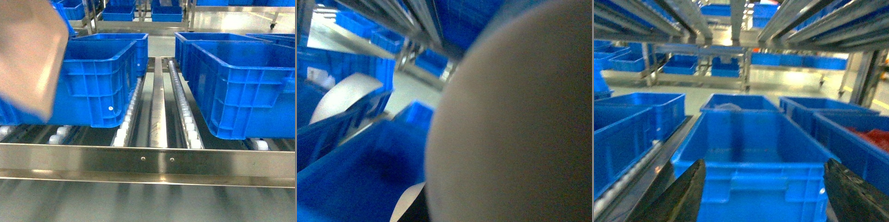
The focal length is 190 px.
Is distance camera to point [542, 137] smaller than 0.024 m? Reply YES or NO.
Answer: NO
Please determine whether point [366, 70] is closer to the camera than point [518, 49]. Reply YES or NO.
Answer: NO
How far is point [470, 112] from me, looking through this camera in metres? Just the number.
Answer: 0.067
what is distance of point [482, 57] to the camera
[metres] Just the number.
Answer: 0.078
